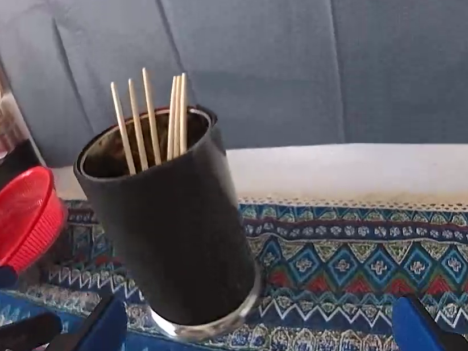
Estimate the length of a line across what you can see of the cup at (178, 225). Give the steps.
Actual size ≈ 9.4 cm
Edge pixels: (113, 243), (238, 209)
Apparent size = √((238 − 113)² + (243 − 209)²) = 130 px
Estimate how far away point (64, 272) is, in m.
0.376
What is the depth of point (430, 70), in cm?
36.7
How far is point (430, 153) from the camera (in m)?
0.426
